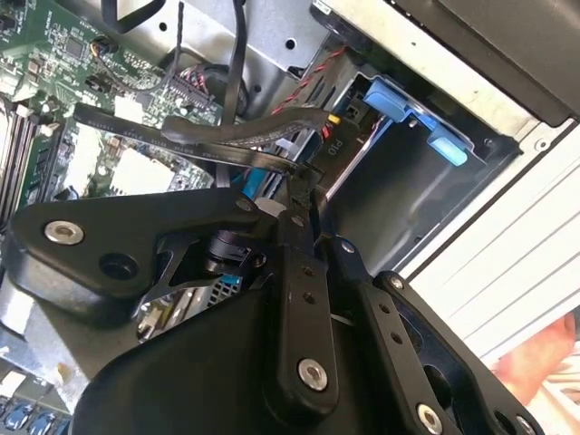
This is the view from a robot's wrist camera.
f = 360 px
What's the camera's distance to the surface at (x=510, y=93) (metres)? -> ~0.122 m
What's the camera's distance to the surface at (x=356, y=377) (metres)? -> ~0.076 m
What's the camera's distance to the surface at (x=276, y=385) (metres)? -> ~0.061 m
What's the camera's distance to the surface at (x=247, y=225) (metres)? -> ~0.106 m
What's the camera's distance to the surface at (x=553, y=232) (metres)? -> ~0.340 m
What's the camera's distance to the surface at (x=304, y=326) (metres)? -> ~0.074 m
